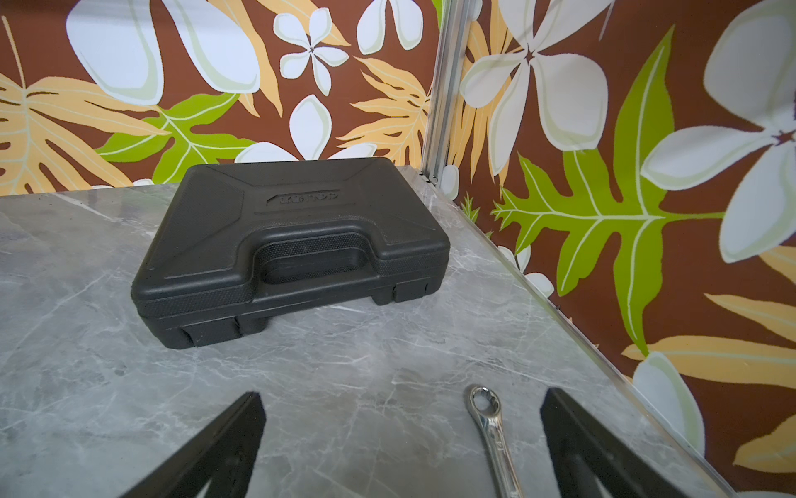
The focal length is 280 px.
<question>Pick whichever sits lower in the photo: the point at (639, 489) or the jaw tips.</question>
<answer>In the photo, the point at (639, 489) appears lower than the jaw tips.</answer>
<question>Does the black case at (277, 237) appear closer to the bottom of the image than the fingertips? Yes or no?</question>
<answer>No.</answer>
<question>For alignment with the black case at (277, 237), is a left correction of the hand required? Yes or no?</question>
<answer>yes</answer>
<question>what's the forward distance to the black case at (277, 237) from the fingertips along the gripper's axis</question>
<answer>The black case at (277, 237) is 142 mm ahead.</answer>
